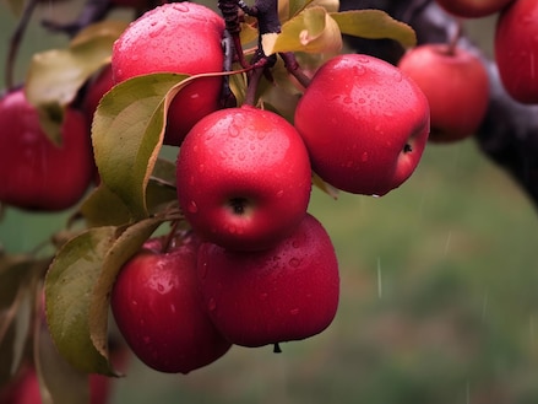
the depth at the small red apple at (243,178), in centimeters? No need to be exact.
Roughly 85 cm.
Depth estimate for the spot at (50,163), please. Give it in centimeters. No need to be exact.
Roughly 122 cm.
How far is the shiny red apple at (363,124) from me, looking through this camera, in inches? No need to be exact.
Roughly 34 in.
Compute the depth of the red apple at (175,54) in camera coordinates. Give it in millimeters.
Roughly 878 mm.
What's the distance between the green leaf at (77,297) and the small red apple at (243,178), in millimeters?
Roughly 155 mm.
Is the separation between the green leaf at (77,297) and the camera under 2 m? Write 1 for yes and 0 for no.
1
